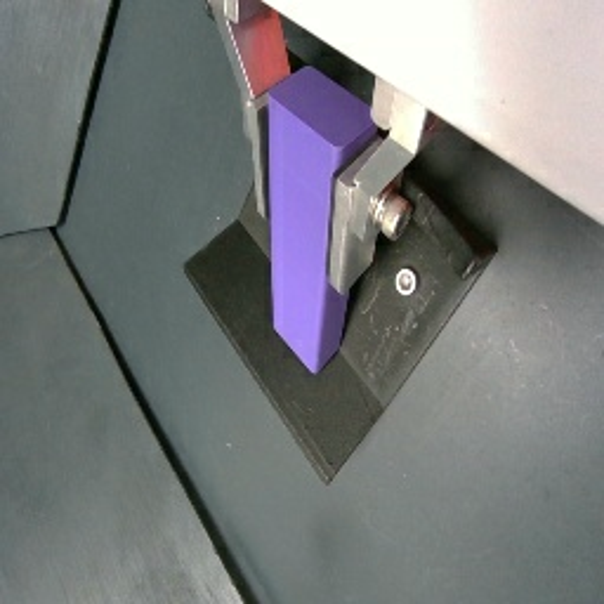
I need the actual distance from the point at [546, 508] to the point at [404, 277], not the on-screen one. 3.8 inches.
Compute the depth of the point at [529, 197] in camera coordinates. 5.9 inches.
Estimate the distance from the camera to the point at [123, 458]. 11.0 inches.
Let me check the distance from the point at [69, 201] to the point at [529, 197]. 14.3 inches.
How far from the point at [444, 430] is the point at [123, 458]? 9.1 inches.
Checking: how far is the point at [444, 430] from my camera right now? 7.0 inches.
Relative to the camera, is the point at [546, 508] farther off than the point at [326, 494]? No.
